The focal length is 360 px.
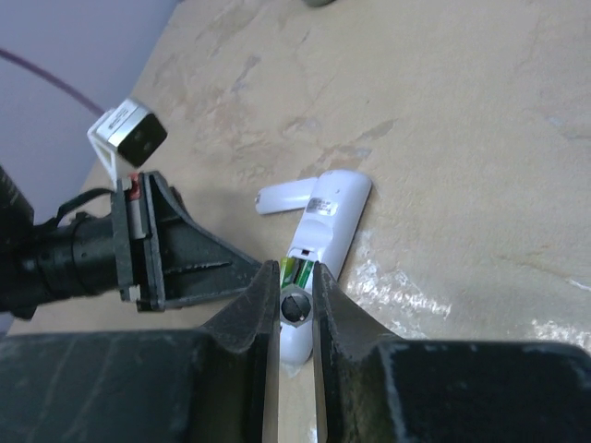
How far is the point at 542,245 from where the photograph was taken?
19.0 cm

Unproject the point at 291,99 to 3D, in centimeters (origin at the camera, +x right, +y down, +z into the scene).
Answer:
(-1.2, -13.2, 37.3)

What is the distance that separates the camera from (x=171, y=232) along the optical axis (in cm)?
25.9

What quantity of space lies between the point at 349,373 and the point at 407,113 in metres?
0.265

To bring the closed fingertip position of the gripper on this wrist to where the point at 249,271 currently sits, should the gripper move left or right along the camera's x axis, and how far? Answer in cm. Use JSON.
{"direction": "left", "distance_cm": 3.6}

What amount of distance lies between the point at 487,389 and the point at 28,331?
0.669m

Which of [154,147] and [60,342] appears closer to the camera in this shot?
[60,342]

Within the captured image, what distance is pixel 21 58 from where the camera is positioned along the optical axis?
1.907 feet

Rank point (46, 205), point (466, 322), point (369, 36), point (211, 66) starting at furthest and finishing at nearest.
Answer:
point (46, 205)
point (211, 66)
point (369, 36)
point (466, 322)

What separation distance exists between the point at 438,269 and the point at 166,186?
197 millimetres

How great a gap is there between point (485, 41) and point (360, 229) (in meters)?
0.165

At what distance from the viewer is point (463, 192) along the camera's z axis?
22.7cm

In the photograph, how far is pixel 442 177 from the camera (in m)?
0.239

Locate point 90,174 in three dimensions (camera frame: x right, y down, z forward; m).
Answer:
(-0.371, -0.091, 0.631)

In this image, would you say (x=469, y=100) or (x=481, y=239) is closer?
(x=481, y=239)

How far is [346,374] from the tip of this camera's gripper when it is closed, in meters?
0.105

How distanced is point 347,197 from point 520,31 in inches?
6.51

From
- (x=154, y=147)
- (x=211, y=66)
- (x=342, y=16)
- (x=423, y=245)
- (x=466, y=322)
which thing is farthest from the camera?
(x=211, y=66)

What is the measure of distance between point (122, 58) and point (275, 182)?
0.559m

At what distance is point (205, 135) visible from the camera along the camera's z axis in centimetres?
44.9

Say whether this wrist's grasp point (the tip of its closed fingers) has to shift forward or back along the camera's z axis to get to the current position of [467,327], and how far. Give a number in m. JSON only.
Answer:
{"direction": "forward", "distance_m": 0.046}

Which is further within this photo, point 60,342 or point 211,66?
point 211,66

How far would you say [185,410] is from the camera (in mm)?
34

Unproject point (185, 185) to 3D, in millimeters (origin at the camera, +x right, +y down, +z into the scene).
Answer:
(-139, -50, 428)

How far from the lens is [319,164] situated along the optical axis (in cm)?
31.2

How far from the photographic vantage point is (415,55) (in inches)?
11.67

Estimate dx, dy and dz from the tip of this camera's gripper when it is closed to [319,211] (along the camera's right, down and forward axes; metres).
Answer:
(0.013, -0.029, 0.112)
